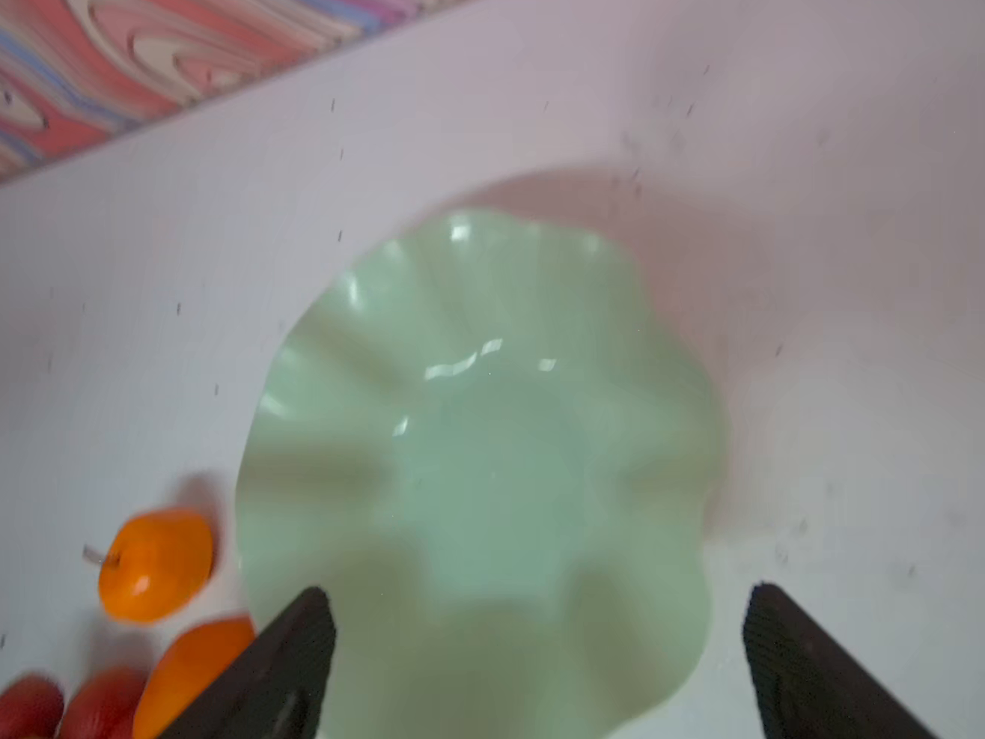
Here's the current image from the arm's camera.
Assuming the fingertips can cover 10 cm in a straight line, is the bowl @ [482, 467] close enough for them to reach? No.
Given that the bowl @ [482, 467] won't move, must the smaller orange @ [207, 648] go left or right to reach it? right
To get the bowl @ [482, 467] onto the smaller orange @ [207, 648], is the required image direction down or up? down
